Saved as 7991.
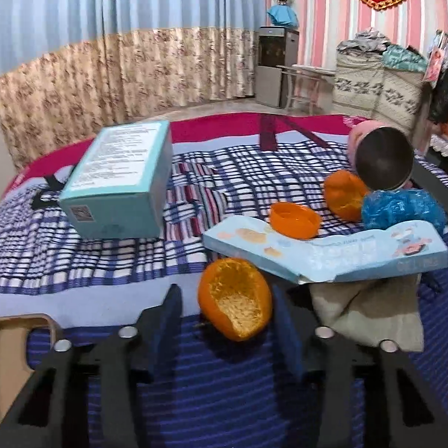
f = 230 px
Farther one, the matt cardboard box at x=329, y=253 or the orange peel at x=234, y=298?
Farther: the matt cardboard box
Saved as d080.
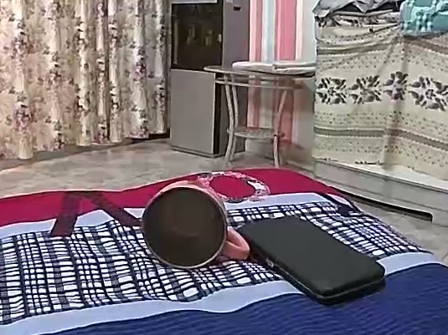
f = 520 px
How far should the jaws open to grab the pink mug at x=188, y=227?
Roughly 3.1 inches.
